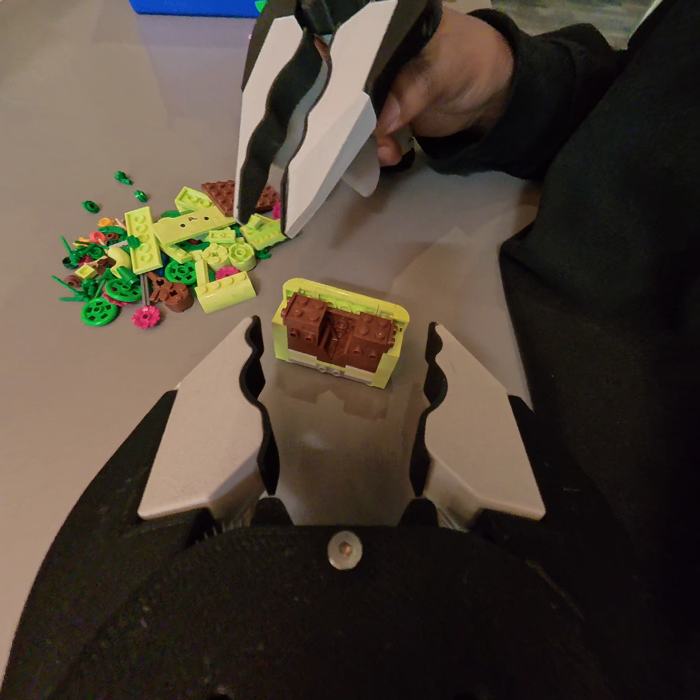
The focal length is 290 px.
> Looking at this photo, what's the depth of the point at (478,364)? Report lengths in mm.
approximately 102 millimeters
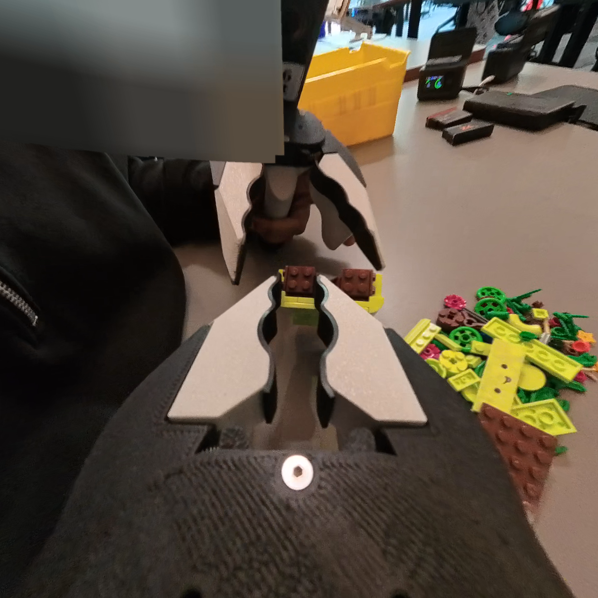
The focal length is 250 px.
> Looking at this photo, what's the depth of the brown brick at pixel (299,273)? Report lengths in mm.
approximately 150 millimeters
